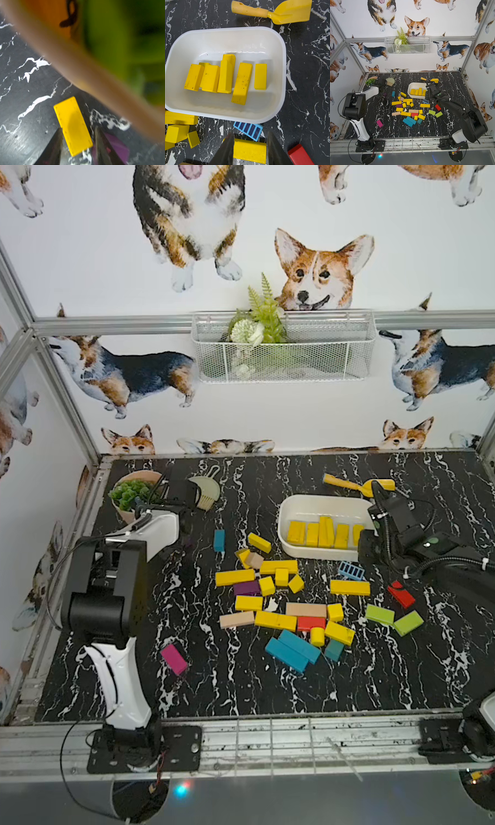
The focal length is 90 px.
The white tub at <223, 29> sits 7.4 inches from the gripper's fingertips.
